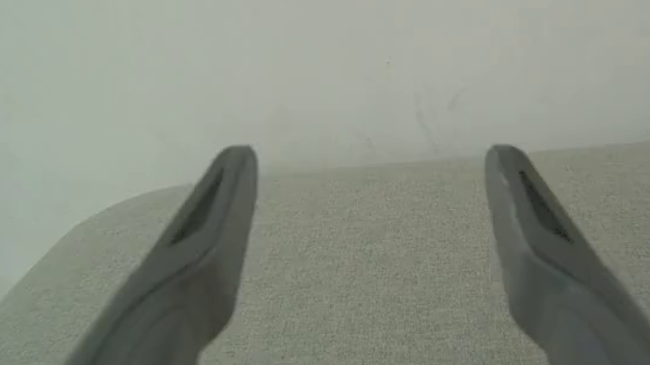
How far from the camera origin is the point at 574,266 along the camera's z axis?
0.239 feet

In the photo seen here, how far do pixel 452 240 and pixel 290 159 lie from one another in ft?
1.029

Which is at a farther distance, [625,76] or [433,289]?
[625,76]

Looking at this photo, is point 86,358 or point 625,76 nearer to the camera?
point 86,358

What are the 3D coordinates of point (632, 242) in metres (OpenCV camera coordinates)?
(0.164, 0.033, 0.300)

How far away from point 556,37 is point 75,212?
567 millimetres

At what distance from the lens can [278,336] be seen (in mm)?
305

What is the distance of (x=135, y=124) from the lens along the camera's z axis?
0.633 metres

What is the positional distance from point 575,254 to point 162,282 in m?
0.055

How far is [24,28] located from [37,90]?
0.068 metres

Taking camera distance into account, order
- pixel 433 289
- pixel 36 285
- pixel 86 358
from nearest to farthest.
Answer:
pixel 86 358
pixel 433 289
pixel 36 285

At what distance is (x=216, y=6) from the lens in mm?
542

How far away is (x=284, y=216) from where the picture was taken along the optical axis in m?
0.416

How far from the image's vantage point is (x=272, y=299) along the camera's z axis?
0.332m

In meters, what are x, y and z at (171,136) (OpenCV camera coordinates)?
(-0.161, -0.050, 0.635)

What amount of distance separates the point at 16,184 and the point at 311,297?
51.6cm

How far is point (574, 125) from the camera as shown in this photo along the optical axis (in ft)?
1.788

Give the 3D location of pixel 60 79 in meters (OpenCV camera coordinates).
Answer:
(-0.267, -0.106, 0.614)

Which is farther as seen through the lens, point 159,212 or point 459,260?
point 159,212

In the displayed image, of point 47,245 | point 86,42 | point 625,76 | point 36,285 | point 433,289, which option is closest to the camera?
point 433,289

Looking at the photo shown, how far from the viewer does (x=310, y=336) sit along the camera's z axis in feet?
0.980

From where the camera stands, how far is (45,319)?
0.385 metres

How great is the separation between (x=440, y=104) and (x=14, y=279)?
59.6 cm
